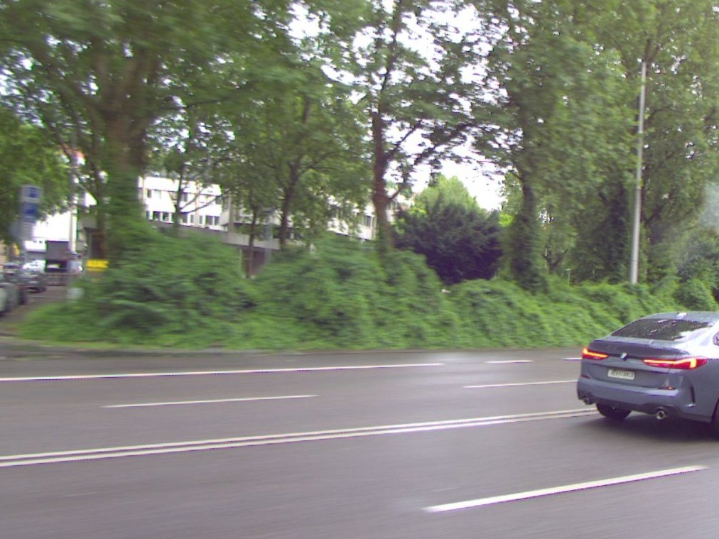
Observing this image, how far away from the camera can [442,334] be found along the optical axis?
72.5 ft

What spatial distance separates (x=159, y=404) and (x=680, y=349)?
21.0 ft

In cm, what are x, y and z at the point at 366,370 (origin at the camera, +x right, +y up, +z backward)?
(14, -189, -1357)

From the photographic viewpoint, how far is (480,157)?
31.3 metres

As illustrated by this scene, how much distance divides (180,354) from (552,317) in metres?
14.7

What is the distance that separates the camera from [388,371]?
13.6m

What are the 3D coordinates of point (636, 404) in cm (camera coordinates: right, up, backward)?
(288, -134, -703)

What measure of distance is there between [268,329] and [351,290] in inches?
106

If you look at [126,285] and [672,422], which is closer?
[672,422]

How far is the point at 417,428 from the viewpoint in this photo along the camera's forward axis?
7691mm

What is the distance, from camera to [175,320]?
61.6 feet

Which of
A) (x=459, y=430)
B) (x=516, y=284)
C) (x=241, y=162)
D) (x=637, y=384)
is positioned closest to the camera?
(x=637, y=384)

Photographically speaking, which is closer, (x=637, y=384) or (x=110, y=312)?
(x=637, y=384)

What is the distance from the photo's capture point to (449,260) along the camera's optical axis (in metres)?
46.9

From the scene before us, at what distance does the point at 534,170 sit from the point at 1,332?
2064cm

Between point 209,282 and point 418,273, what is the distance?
725 centimetres

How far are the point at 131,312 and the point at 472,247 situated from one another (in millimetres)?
30676

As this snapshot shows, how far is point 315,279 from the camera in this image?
20532mm

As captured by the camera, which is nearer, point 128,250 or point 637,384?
point 637,384

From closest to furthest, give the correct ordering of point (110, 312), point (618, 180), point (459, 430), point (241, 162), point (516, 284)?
point (459, 430) < point (110, 312) < point (516, 284) < point (618, 180) < point (241, 162)

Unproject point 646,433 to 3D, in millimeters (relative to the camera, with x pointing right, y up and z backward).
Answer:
(3186, -1744, -7497)

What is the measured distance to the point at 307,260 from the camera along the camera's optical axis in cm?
2109

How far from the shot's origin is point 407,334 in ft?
71.2
